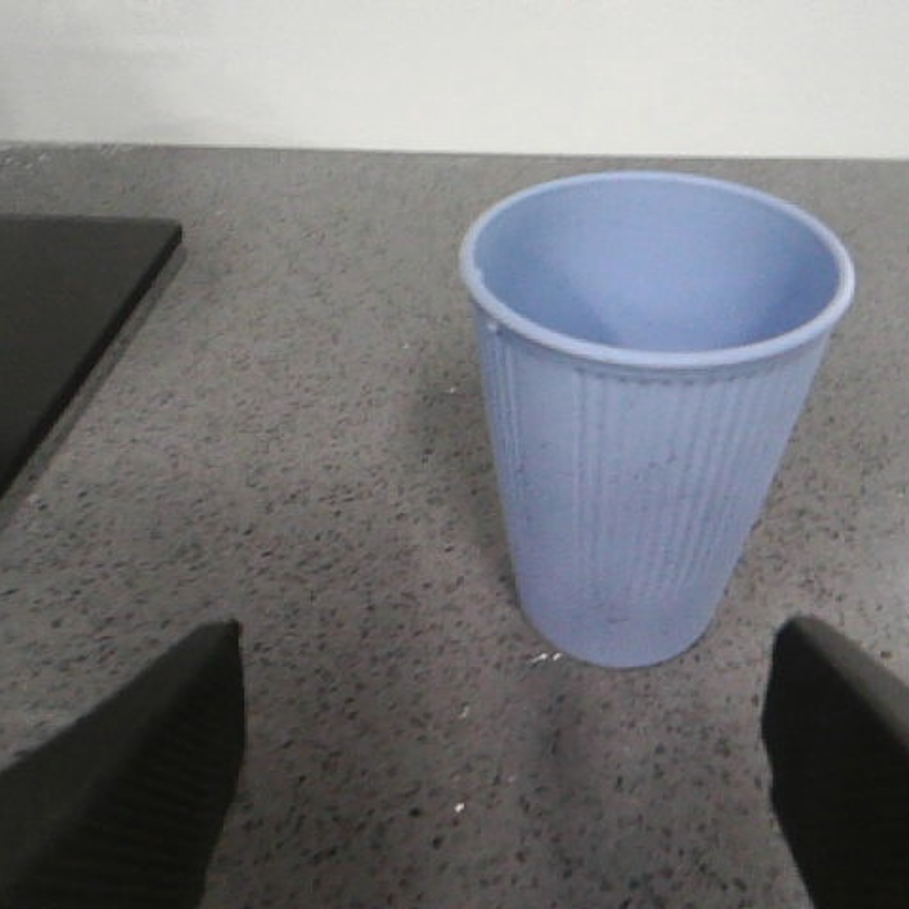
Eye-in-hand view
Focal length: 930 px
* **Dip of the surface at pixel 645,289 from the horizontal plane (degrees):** 78
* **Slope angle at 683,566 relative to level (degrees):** 83
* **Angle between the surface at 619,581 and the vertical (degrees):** 8
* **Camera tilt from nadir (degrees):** 49
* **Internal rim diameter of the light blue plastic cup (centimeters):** 7.6
